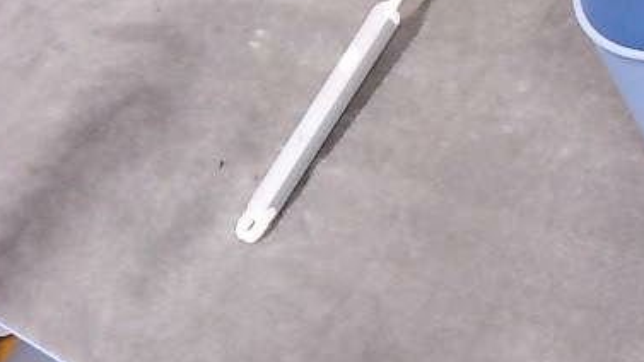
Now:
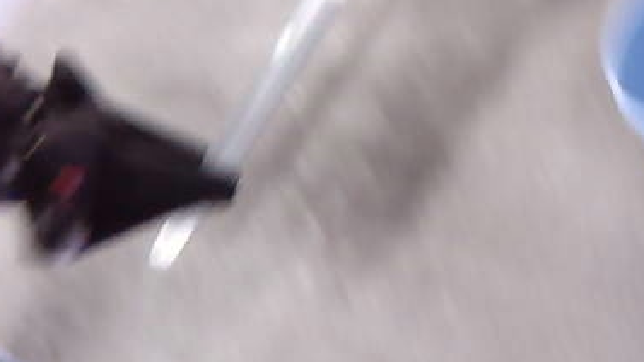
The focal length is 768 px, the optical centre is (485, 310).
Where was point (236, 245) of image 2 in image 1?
[193, 178]
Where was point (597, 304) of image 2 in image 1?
[555, 239]
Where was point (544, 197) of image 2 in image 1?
[506, 137]
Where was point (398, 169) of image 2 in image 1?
[362, 108]
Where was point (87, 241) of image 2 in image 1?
moved
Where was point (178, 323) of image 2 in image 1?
[131, 255]
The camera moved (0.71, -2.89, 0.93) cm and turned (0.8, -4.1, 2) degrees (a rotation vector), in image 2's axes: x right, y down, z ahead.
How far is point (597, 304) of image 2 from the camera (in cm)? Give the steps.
In image 1: (555, 239)
Lens distortion: small
Without the rotation = (555, 239) rotated by (-0.8, 4.1, -2) degrees = (608, 246)
Shift in y = 246 - 304 = -58 px
Pixels from centre = 246 - 310 = -64 px
Depth = (focal length · move down - pixels from centre · move ahead) / shift = (768 · (-2.89) - (-64) · 0.93) / (-58) = (-2219.52 - (-59.52)) / (-58) = -2160 / (-58) = 37.2 cm
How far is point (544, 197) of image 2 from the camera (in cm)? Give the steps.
In image 1: (506, 137)
Lens distortion: small
Without the rotation = (506, 137) rotated by (-0.8, 4.1, -2) degrees = (555, 146)
Shift in y = 146 - 197 = -51 px
Pixels from centre = 146 - 310 = -164 px
Depth = (focal length · move down - pixels from centre · move ahead) / shift = (768 · (-2.89) - (-164) · 0.93) / (-51) = (-2219.52 - (-152.52)) / (-51) = -2067 / (-51) = 40.5 cm
